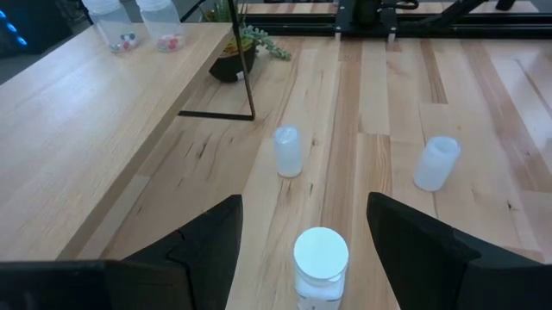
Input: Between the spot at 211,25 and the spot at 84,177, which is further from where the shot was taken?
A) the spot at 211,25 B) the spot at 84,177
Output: A) the spot at 211,25
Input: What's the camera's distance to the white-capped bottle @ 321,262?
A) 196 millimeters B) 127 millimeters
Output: A) 196 millimeters
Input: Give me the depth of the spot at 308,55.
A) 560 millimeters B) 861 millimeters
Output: A) 560 millimeters
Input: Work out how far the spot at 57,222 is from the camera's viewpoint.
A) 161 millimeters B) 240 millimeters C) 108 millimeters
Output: A) 161 millimeters
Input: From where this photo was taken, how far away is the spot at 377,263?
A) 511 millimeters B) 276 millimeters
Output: B) 276 millimeters
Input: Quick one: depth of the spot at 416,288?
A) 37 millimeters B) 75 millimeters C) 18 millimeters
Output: B) 75 millimeters
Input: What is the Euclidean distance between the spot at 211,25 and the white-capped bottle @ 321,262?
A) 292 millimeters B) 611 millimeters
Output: A) 292 millimeters
